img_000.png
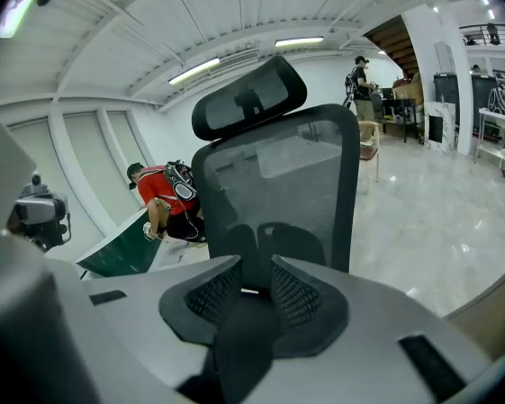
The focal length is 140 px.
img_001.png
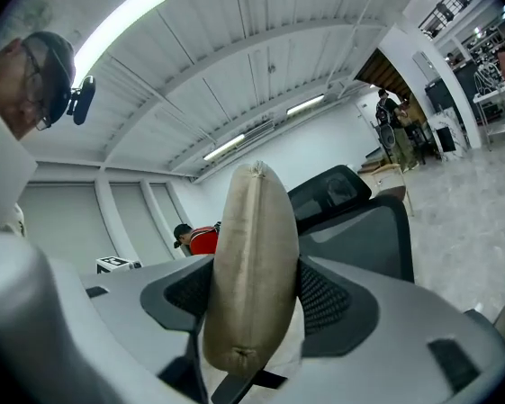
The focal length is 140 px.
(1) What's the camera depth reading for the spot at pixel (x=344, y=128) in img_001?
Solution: 3.8 meters
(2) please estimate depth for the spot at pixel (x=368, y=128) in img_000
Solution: 1.1 meters
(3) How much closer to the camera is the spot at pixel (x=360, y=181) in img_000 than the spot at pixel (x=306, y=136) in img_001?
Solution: 2.7 meters
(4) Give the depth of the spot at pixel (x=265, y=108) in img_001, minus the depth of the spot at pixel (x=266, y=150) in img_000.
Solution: 2.4 meters
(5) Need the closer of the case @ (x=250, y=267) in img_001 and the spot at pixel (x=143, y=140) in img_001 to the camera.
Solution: the case @ (x=250, y=267) in img_001
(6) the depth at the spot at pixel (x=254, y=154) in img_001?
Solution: 4.3 meters
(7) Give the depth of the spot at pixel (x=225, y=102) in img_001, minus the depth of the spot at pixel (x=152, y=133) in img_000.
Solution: -0.6 meters
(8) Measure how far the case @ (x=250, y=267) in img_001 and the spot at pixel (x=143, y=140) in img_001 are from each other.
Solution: 2.9 meters
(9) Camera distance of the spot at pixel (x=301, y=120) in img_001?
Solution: 3.8 meters
